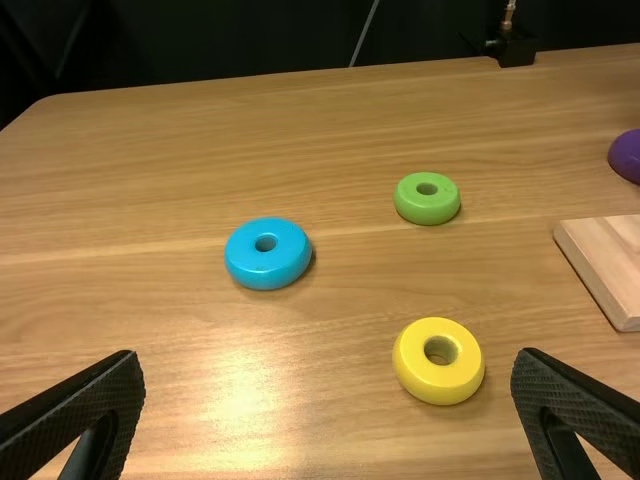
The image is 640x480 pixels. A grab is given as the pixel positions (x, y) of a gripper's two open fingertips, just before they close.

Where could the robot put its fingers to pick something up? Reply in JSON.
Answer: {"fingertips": [[380, 199], [472, 209]]}

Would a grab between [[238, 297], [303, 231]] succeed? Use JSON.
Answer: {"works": true}

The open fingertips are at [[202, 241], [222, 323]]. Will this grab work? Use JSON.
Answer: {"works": false, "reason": "misses"}

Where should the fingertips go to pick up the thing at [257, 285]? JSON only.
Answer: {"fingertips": [[213, 273], [323, 246]]}

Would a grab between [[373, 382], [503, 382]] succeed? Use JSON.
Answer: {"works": true}

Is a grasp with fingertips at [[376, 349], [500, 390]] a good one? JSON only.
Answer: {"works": true}

